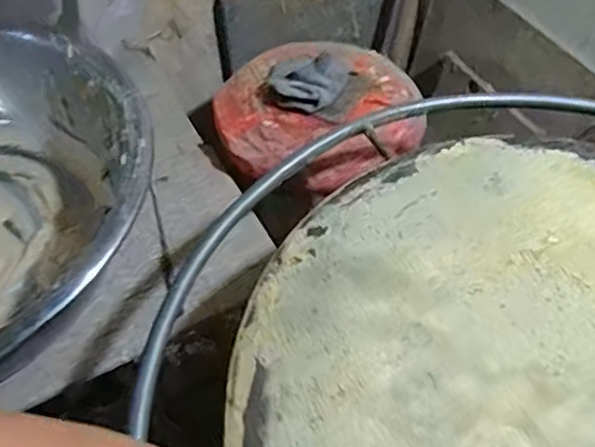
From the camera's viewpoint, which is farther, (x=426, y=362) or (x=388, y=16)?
(x=388, y=16)

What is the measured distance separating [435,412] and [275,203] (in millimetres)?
445

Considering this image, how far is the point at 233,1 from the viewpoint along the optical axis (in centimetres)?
114.9

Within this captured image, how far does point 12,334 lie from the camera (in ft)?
2.043

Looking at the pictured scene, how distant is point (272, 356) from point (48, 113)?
636 mm

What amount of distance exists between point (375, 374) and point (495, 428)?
10.7cm

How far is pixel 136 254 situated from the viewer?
34.91 inches

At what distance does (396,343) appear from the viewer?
574mm

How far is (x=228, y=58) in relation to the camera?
121.1cm

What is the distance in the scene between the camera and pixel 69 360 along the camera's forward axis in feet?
2.616

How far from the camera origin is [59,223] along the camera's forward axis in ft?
2.908

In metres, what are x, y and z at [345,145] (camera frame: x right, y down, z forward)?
(0.070, -0.114, 0.909)

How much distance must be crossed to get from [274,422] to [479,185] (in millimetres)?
345

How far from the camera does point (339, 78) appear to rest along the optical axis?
3.169 feet

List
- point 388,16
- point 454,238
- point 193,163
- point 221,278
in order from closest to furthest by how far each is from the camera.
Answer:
point 454,238, point 221,278, point 193,163, point 388,16

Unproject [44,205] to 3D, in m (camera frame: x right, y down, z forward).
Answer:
(-0.374, -0.028, 0.943)

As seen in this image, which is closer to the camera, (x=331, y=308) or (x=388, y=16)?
(x=331, y=308)

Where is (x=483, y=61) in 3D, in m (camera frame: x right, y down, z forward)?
(0.381, -0.331, 1.265)

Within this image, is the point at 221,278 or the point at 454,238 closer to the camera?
the point at 454,238

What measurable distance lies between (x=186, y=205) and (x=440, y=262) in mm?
457

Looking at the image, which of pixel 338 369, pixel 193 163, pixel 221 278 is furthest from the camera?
pixel 193 163

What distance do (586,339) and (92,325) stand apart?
579mm

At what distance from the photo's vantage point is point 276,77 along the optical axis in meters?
0.978
